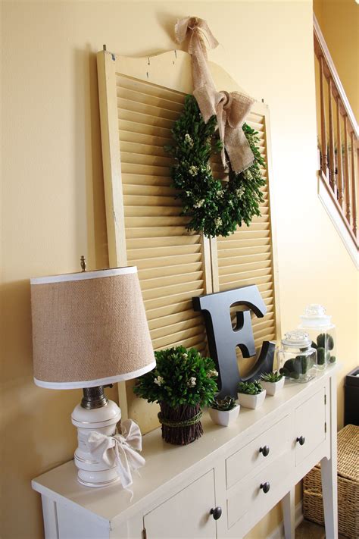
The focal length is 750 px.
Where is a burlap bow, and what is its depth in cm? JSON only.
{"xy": [214, 98], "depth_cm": 224.0}
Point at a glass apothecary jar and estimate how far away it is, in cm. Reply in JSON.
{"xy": [319, 333], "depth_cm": 268.9}
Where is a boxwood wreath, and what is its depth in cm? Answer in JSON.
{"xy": [201, 183], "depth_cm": 219.9}
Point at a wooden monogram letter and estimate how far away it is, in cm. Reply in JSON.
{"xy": [234, 336], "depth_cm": 236.4}
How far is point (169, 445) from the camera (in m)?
2.012
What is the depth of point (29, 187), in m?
1.873
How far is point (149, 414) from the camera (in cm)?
212.9
